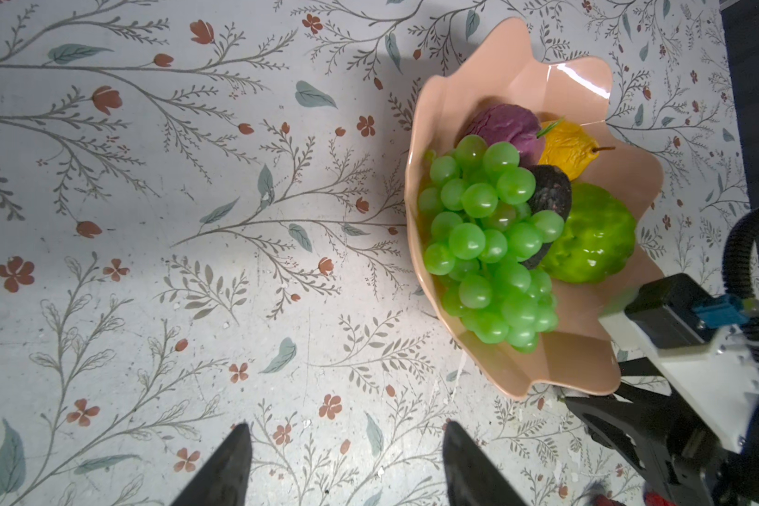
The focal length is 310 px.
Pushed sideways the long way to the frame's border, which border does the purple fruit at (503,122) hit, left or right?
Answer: left
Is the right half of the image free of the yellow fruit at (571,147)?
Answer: no
